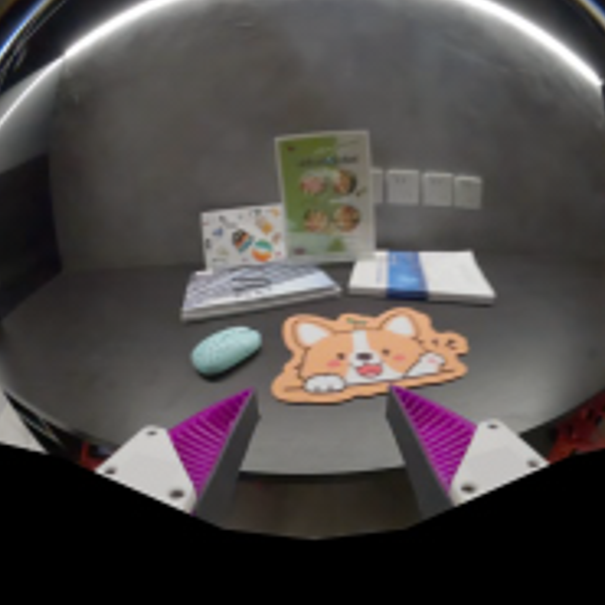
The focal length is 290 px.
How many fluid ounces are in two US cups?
Two US cups hold 16 US fluid ounces.
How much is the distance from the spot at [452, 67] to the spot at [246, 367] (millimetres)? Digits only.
883
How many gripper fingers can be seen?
Two
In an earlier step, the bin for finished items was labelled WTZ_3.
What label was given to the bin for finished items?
The bin for finished items was labelled WTZ_3.
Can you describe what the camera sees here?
A dark table stands against a grey wall, with a corgi-shaped mat and a pale teal computer mouse near the front. Behind them are a patterned flat item, a white stack with a blue band, and two upright pieces with pictures on them. Two gripper fingers with purple ribbed parts reach in from the bottom.
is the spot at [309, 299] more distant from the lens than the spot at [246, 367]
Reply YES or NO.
YES
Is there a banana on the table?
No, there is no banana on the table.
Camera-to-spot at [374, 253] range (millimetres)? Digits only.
681
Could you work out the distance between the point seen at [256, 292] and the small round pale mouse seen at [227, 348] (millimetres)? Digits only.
202
